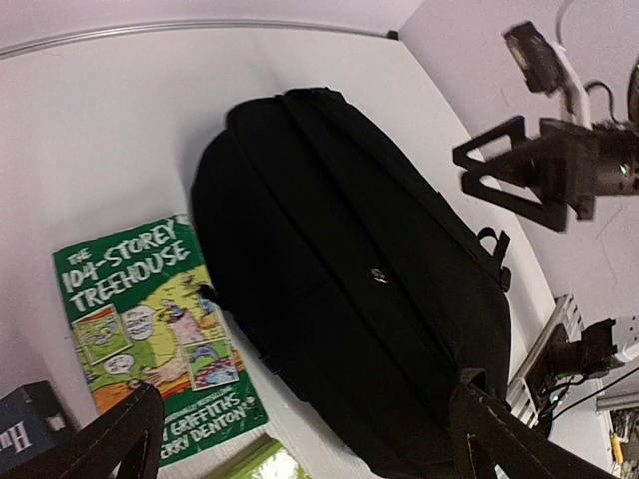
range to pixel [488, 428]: 71 mm.
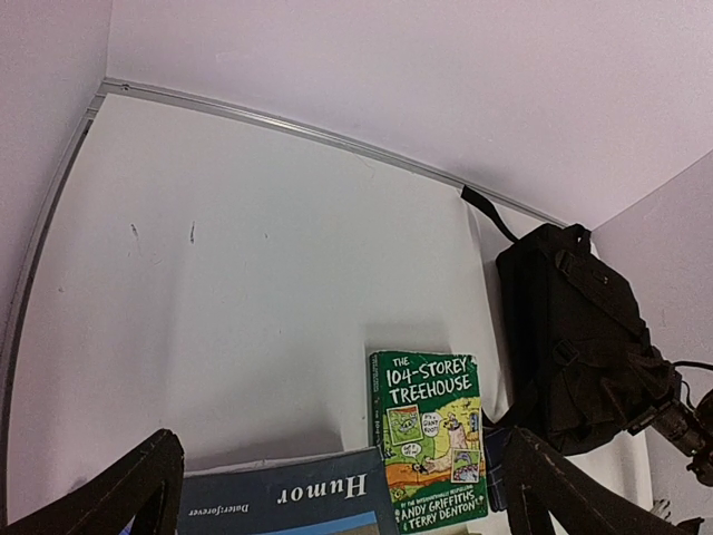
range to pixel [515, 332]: 519 mm.
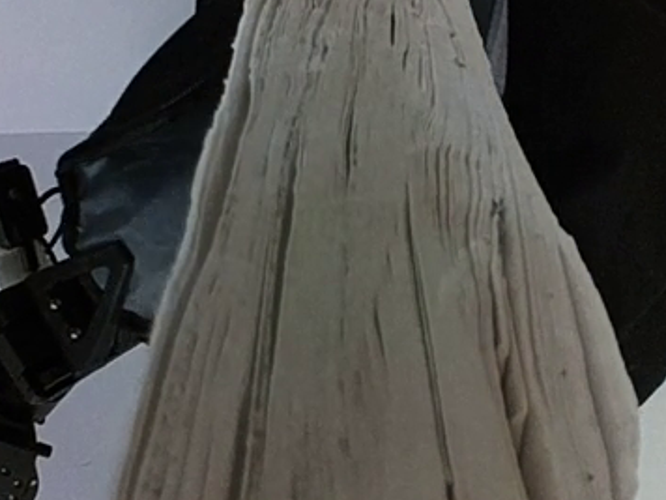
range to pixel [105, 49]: 745 mm.
